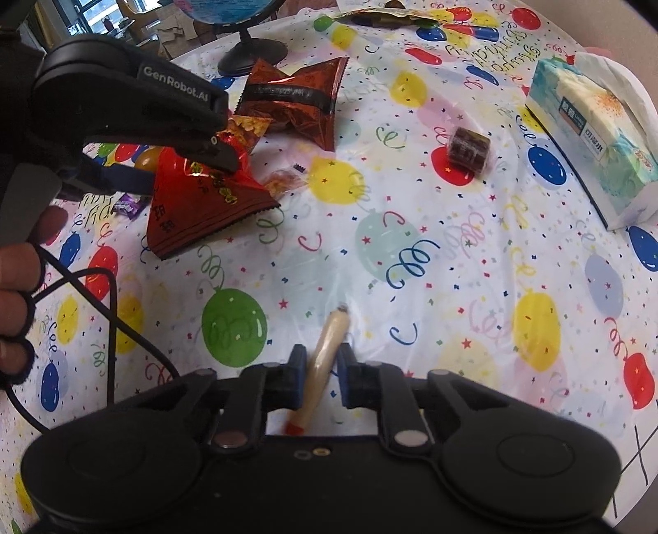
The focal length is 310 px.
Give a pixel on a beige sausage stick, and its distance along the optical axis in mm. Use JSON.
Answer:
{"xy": [325, 353], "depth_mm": 157}

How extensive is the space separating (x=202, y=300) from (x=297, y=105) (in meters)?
0.16

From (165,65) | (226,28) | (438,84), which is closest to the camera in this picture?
(165,65)

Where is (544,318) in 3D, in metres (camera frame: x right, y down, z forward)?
(0.142, 0.024, 0.158)

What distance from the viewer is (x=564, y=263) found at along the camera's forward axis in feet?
0.56

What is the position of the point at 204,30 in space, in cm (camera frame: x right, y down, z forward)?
(-67.4, -142.7, 121.3)

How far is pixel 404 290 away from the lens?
181 mm

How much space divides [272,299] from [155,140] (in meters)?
0.12

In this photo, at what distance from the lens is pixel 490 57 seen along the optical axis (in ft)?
0.91

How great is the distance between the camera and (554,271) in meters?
0.17

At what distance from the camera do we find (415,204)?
203 millimetres

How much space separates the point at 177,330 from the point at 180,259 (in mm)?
54

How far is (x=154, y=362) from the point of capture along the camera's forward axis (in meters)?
0.18

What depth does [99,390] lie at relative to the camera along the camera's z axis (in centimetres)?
17.9

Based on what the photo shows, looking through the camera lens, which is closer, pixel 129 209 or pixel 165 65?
pixel 165 65

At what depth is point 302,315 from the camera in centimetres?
18.4

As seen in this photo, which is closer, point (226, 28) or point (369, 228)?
point (369, 228)

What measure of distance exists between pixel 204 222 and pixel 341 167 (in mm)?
110
